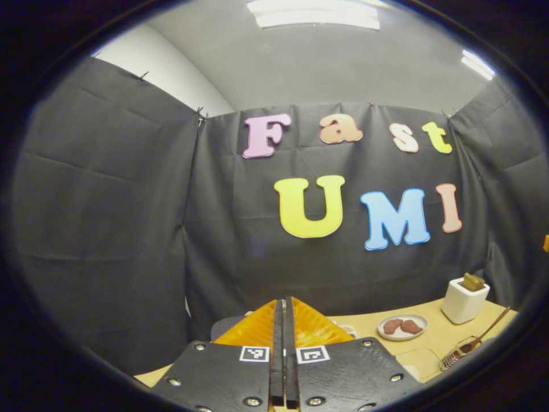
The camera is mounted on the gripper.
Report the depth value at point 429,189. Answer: 0.767 m
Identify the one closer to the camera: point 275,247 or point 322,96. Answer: point 275,247
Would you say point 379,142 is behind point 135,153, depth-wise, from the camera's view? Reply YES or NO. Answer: YES
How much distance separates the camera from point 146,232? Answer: 0.709 m
